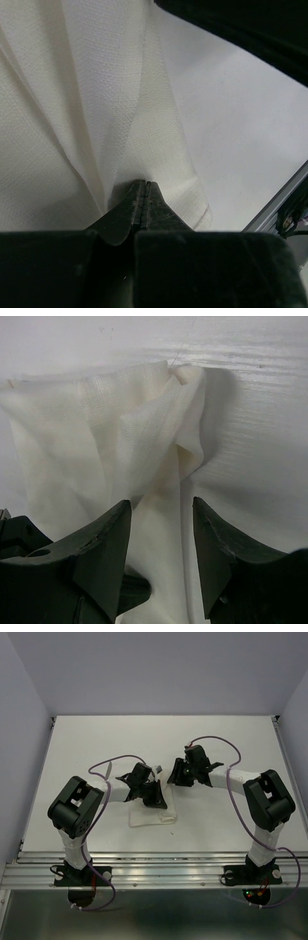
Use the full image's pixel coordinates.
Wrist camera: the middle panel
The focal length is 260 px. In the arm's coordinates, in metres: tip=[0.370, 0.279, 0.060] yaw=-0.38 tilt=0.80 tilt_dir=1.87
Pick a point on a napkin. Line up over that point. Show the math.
Napkin: pixel (105, 418)
Spot straight below the gripper: (181, 492)
Error right in the picture ≈ -0.044 m
Error up in the picture ≈ 0.048 m
Picture right, in the arm's axes = (cos(yaw), sin(yaw)) = (cos(-0.38), sin(-0.38)) = (0.929, -0.371)
Picture up, in the arm's axes = (-sin(yaw), cos(yaw)) = (0.371, 0.929)
Move = error right * picture right + error up * picture up = -0.044 * (0.929, -0.371) + 0.048 * (0.371, 0.929) = (-0.023, 0.061) m
Goal = tip + move = (0.370, 0.279) + (-0.023, 0.061) = (0.347, 0.340) m
Distance to move = sqrt((-0.023)^2 + 0.061^2) = 0.065 m
Lined up to begin with (within 0.02 m)? 0.065 >= 0.02, so no
